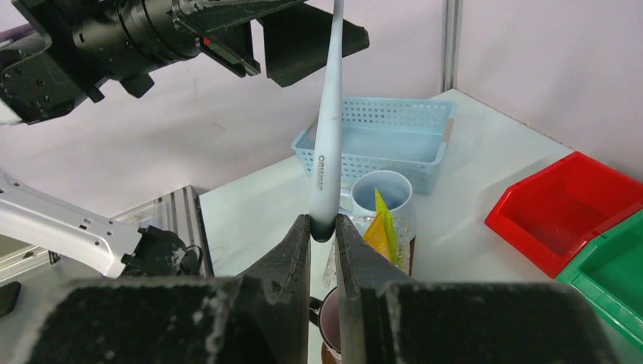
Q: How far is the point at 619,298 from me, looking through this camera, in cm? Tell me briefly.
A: Looks like 40.5 centimetres.
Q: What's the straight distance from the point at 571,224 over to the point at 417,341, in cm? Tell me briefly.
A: Approximately 58.8 centimetres.
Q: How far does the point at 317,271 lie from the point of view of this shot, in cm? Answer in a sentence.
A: I'd say 52.8 centimetres.
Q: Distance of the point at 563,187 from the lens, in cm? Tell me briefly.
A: 52.2 centimetres, roughly.
